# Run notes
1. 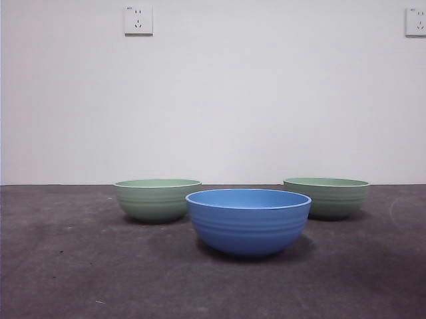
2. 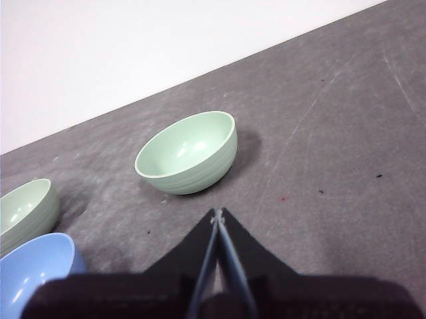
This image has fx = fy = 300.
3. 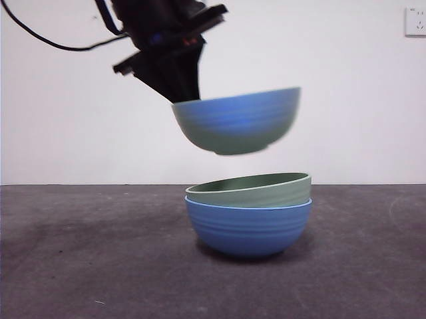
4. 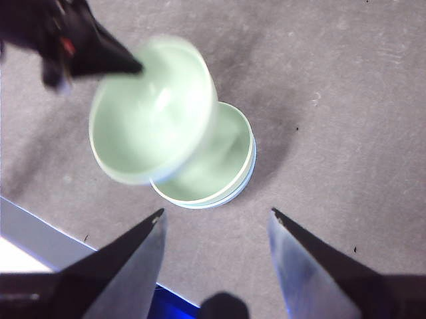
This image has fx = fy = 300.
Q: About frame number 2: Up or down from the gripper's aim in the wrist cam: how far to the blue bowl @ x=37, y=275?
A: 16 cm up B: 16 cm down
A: B: 16 cm down
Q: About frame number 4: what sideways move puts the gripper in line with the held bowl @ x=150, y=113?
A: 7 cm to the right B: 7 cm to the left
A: B: 7 cm to the left
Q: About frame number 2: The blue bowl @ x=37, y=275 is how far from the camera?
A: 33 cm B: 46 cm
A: A: 33 cm
